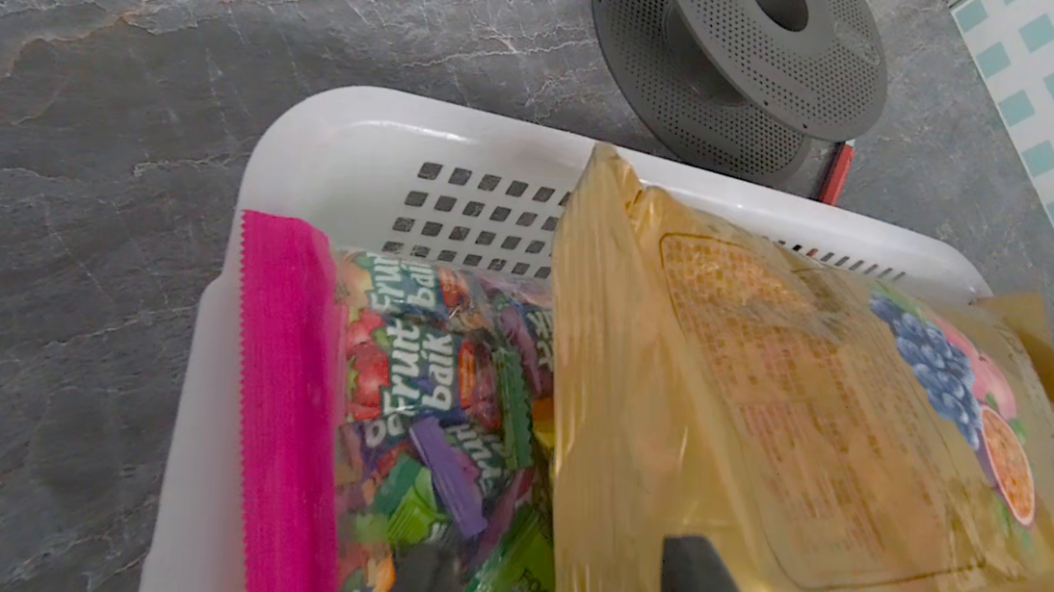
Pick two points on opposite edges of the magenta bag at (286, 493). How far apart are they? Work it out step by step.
Real size ≈ 1.9 cm
Endpoints: (242, 493), (334, 493)
Size in the image = 334 − 242 = 92 px
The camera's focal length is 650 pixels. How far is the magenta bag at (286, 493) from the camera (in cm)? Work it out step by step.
Distance from the camera = focal length × real size / size in the image = 650 × 1.9 / 92 = 13.4 cm
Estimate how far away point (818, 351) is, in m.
0.188
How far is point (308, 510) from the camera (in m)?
0.139
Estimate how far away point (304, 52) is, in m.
0.307
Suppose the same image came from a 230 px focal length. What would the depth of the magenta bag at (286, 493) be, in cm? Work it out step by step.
Distance from the camera = focal length × real size / size in the image = 230 × 1.9 / 92 = 4.8 cm
